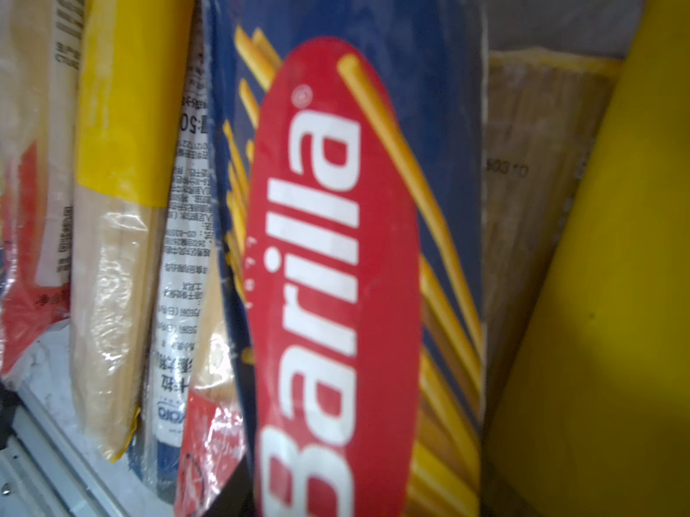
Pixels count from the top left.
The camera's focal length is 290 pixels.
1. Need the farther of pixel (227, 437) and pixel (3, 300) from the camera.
pixel (3, 300)
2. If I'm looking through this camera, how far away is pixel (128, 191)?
about 0.129 metres
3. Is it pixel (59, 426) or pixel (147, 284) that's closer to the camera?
pixel (147, 284)
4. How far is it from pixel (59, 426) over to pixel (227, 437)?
about 0.233 metres
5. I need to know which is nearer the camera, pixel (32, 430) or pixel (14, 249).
pixel (14, 249)
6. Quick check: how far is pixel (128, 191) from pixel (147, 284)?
about 0.042 metres
